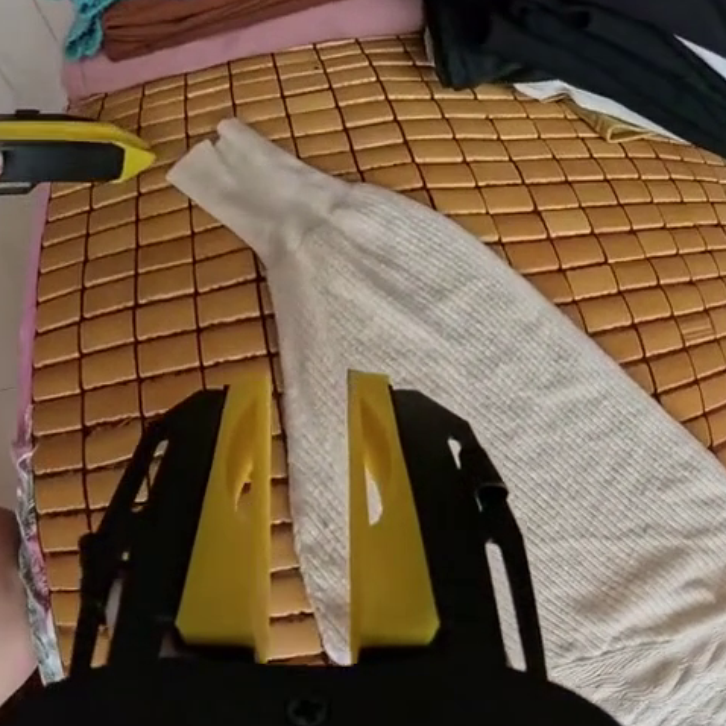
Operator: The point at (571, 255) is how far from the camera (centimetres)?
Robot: It's 25.2 centimetres away.
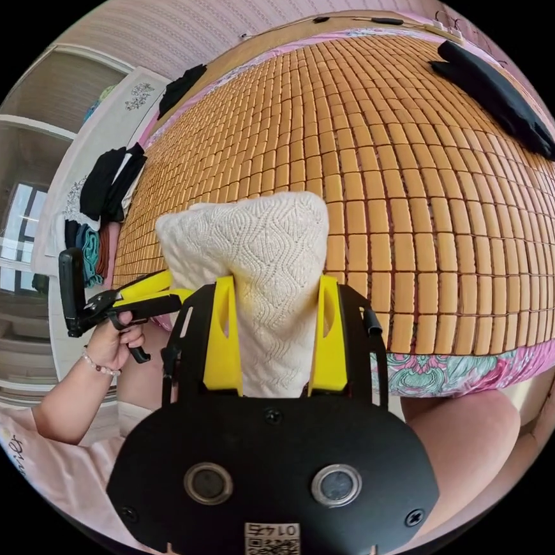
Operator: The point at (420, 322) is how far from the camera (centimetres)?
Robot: It's 12.8 centimetres away.
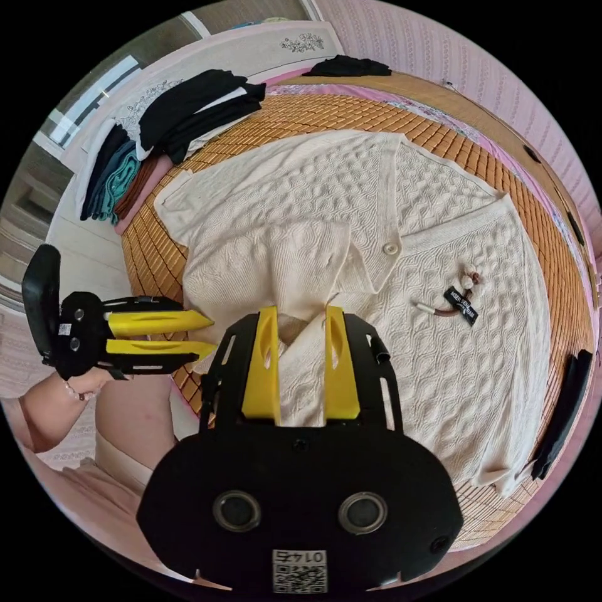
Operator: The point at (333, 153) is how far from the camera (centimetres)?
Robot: It's 21.6 centimetres away.
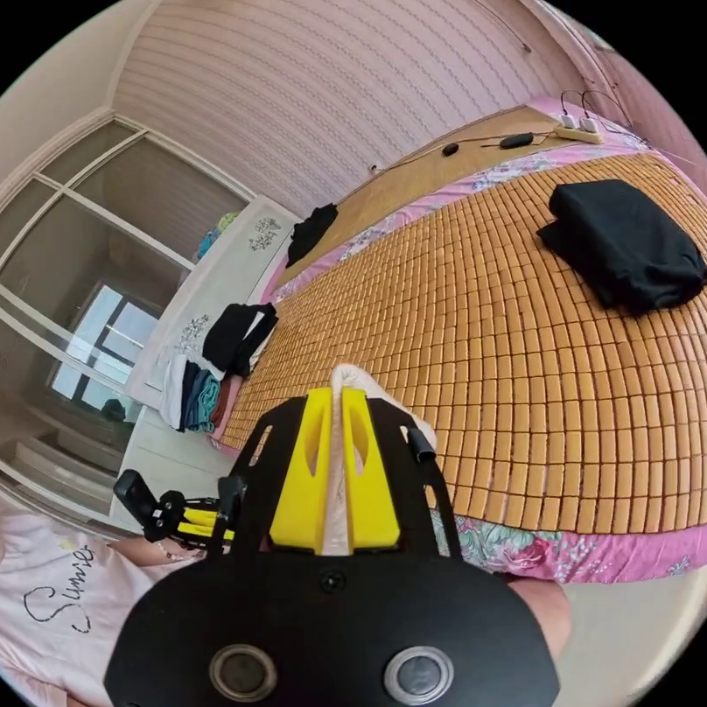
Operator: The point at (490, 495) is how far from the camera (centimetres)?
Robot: It's 24.1 centimetres away.
